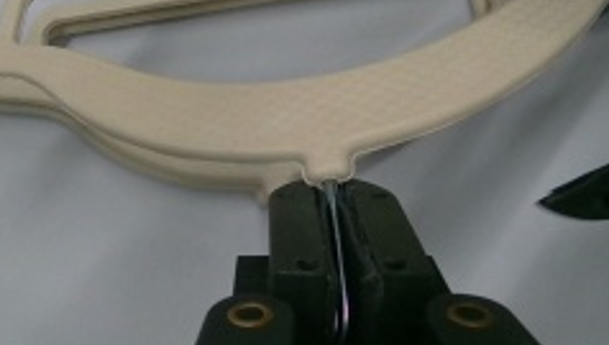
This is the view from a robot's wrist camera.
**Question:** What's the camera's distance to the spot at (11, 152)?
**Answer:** About 6.8 inches from the camera.

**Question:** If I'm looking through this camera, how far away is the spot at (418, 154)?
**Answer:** It's roughly 6.6 inches from the lens.

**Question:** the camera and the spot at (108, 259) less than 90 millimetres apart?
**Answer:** nope

